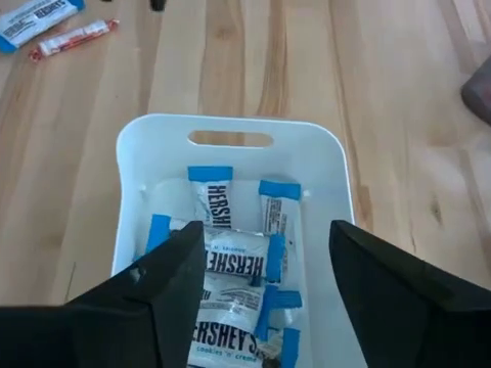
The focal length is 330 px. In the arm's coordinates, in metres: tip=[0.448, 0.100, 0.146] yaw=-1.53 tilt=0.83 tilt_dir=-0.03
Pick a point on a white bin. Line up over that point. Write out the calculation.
White bin: at (157, 153)
Where the gripper would land: (247, 289)
Gap right in the image ~ -0.064 m
Gap up in the image ~ 0.085 m
Image right, in the arm's axes = (cos(yaw), sin(yaw)) = (cos(-1.53), sin(-1.53)) = (0.041, -0.999)
Image up, in the arm's axes = (-sin(yaw), cos(yaw)) = (0.999, 0.041)
Move = gap right * image right + gap up * image up = -0.064 * (0.041, -0.999) + 0.085 * (0.999, 0.041) = (0.082, 0.067) m
Goal = tip + move = (0.448, 0.100) + (0.082, 0.067) = (0.530, 0.167) m
Distance to move = sqrt(0.082**2 + 0.067**2) = 0.106 m
Lined up to begin with (within 0.02 m)? 0.106 >= 0.02, so no
